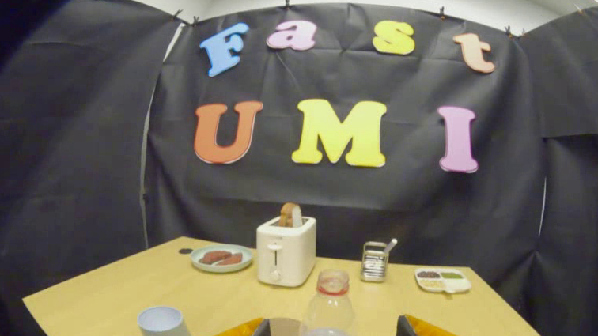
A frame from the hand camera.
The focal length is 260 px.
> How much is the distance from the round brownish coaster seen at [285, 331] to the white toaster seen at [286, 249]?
23 cm
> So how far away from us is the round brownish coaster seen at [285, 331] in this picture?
37 cm
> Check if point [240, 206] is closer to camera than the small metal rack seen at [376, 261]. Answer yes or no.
no
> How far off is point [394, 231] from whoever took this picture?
84 cm
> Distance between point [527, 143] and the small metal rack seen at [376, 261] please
86 cm
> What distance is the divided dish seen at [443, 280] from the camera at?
54 cm
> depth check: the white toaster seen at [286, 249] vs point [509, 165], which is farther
point [509, 165]
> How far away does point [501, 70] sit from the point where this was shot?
84 cm
